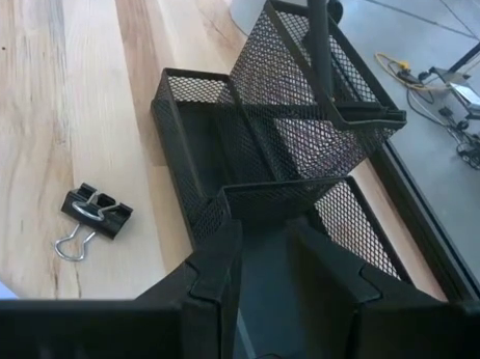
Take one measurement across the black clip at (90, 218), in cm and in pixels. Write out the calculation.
Real span ≈ 3.9 cm
Edge pixels: (68, 260), (104, 194)
Apparent span = √((104 − 68)² + (260 − 194)²) = 75 px
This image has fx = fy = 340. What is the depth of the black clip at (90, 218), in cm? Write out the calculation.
Depth = focal length × real span ÷ apparent span = 340 × 3.9 ÷ 75 = 17.7 cm
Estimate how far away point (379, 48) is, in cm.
281.0
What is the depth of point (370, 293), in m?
0.06
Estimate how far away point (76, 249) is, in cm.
17.8
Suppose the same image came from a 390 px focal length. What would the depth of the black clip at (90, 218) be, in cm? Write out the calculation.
Depth = focal length × real span ÷ apparent span = 390 × 3.9 ÷ 75 = 20.3 cm
